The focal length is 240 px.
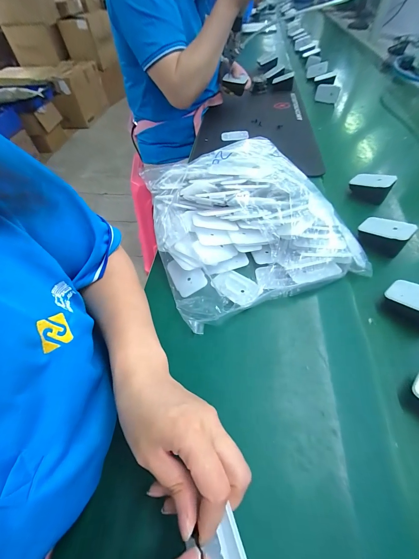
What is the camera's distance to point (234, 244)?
1.198ft

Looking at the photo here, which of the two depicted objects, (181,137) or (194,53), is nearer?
(194,53)

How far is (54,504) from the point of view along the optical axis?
16.5cm

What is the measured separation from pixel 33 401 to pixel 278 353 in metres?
0.238

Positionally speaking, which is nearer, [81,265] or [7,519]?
[7,519]

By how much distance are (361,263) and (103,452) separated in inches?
14.84

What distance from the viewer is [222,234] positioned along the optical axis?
1.211ft

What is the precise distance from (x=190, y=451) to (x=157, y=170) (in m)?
0.451

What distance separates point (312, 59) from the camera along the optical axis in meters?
0.953

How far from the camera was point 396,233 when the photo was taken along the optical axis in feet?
1.187

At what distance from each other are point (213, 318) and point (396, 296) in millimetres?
234

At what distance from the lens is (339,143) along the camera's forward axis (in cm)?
135.2

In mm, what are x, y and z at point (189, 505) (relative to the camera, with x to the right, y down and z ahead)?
(-13, 153, 166)

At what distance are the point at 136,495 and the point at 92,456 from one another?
0.204ft

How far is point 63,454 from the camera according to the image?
17.5cm

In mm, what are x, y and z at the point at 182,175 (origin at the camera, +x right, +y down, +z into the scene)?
(-48, -185, 435)

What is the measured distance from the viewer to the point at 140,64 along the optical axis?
60.0 cm

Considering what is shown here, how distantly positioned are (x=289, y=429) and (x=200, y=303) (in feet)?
0.549

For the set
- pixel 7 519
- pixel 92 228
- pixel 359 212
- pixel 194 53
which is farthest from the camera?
pixel 194 53

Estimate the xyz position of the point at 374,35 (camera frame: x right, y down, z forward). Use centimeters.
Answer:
(88.4, -130.8, 130.9)

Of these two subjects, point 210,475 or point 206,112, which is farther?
point 206,112

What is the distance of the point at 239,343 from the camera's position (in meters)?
0.303

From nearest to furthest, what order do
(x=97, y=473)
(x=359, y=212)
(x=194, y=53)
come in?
(x=97, y=473) → (x=359, y=212) → (x=194, y=53)
